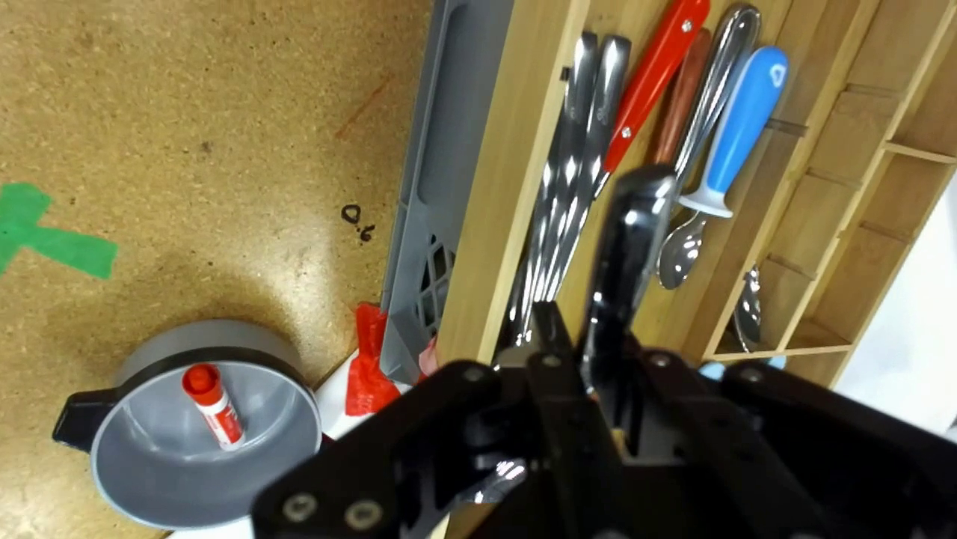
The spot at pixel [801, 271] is 16 centimetres above the table.
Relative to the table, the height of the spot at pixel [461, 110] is 4 centimetres.
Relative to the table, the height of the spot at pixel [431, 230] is 3 centimetres.
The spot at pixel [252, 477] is 3 centimetres above the table.
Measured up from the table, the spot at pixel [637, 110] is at 14 centimetres.
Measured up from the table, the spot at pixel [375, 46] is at 0 centimetres.
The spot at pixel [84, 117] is 0 centimetres above the table.
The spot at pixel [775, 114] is 14 centimetres above the table.
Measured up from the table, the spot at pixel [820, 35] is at 14 centimetres.
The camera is 33 centimetres above the table.
